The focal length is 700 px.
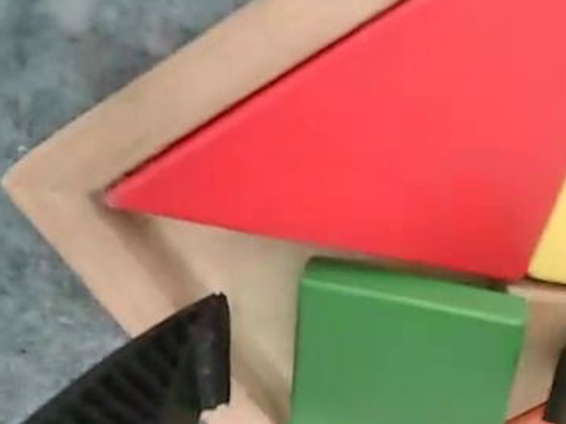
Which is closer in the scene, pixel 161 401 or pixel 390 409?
pixel 161 401

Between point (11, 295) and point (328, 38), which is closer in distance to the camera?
point (328, 38)

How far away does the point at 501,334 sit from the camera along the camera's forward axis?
110 millimetres

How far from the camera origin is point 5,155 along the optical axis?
114mm

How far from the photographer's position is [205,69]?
101mm

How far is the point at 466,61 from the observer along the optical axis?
99mm

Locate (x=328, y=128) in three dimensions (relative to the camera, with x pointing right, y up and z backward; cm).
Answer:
(0.7, 1.2, -10.4)

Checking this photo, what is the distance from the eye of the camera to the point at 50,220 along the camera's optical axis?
0.112 m

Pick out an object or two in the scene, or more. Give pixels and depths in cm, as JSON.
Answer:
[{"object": "wooden tray", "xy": [268, 50], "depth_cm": 9.9}, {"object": "green square", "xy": [406, 373], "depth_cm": 11.7}]

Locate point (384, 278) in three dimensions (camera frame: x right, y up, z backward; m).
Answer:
(0.017, -0.011, -0.116)

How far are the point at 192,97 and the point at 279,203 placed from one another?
21mm

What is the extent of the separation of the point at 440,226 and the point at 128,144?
50 mm

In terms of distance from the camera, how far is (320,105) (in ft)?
0.334

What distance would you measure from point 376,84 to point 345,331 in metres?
0.042

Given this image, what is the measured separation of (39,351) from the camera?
0.435ft

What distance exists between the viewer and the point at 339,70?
100mm

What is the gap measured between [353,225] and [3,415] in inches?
3.24
